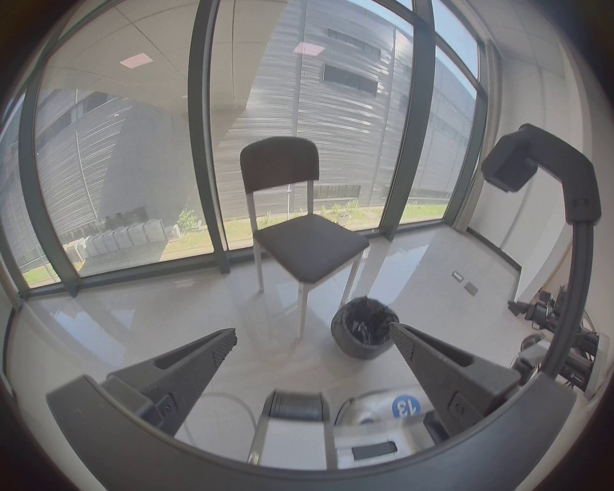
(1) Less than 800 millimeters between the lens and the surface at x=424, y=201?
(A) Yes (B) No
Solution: (B)
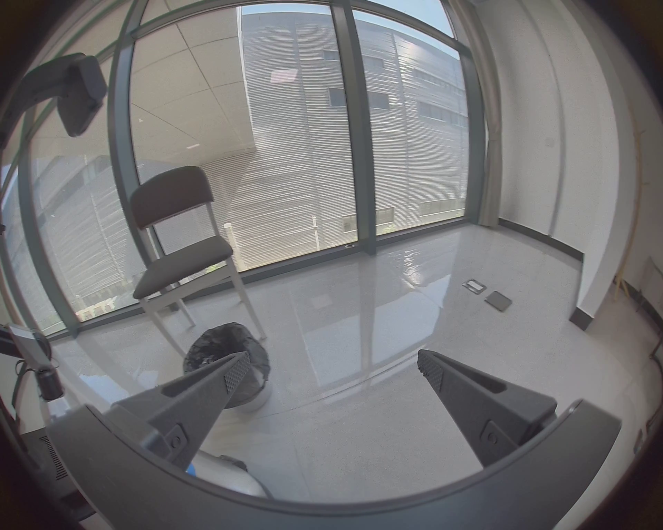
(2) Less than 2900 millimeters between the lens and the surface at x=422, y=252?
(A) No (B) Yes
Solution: (B)
